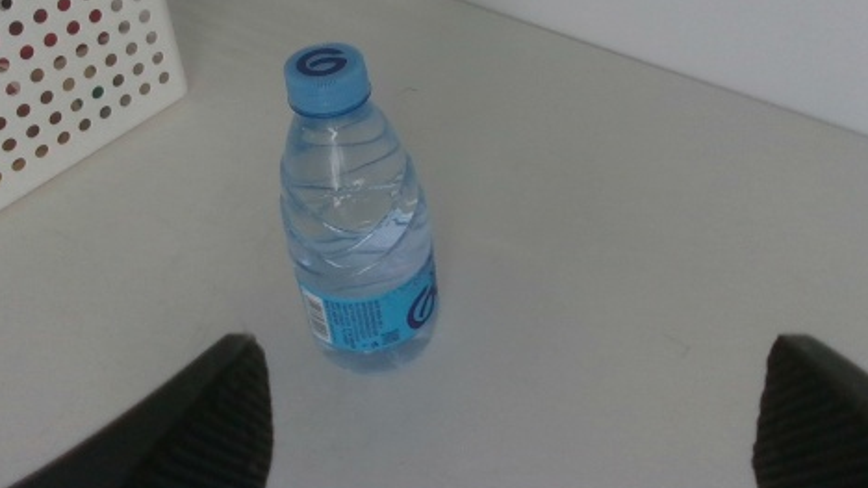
**how much further forward from the jaw tips to the distance seen at <512, 362>
Answer in cm. Leave out the unit.**
24.7

**How far to the side of the end effector does the distance seen at <512, 362> lie in cm? Leave out the unit. Use signs: + is left.**
-1.4

